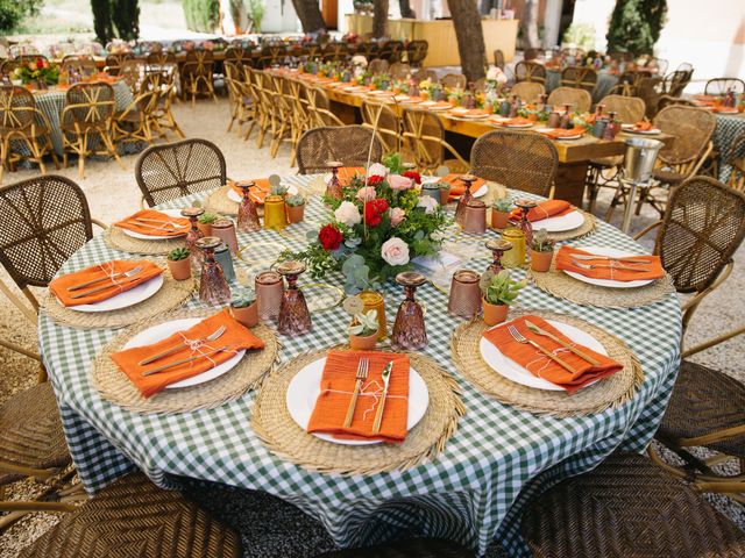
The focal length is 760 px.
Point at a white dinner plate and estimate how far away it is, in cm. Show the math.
Location: (313, 388)
Opposite edges: (285, 398), (428, 405)
Span in pixels = √((428 - 285)² + (405 - 398)²) = 143 px
Physical span ≈ 27.1 cm
Depth = focal length × physical span / span in pixels = 760 × 27.1 / 143 = 144.0 cm
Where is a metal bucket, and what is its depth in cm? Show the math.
Location: (640, 158)
Opposite edges: (632, 181), (646, 140)
Span in pixels = √((646 - 632)² + (181 - 140)²) = 43 px
Physical span ≈ 21.0 cm
Depth = focal length × physical span / span in pixels = 760 × 21.0 / 43 = 371.2 cm
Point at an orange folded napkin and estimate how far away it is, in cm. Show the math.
Location: (196, 348)
Opposite edges: (125, 373), (249, 330)
Span in pixels = √((249 - 125)² + (373 - 330)²) = 131 px
Physical span ≈ 26.6 cm
Depth = focal length × physical span / span in pixels = 760 × 26.6 / 131 = 154.3 cm
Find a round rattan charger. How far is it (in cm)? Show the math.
Location: (359, 455)
Opposite edges: (254, 427), (456, 422)
Span in pixels = √((456 - 254)² + (427 - 422)²) = 202 px
Physical span ≈ 36.0 cm
Depth = focal length × physical span / span in pixels = 760 × 36.0 / 202 = 135.4 cm
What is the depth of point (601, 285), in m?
1.823
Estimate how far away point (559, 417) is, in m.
1.392
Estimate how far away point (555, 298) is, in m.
1.810
